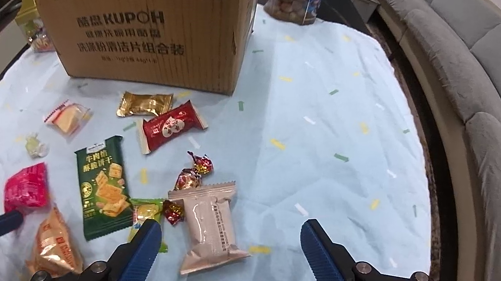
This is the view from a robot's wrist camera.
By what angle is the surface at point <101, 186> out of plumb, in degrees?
~89 degrees
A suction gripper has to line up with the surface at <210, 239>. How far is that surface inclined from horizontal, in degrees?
~7 degrees
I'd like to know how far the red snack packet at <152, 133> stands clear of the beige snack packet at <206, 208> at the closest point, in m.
~0.050 m
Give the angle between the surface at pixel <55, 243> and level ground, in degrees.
~9 degrees
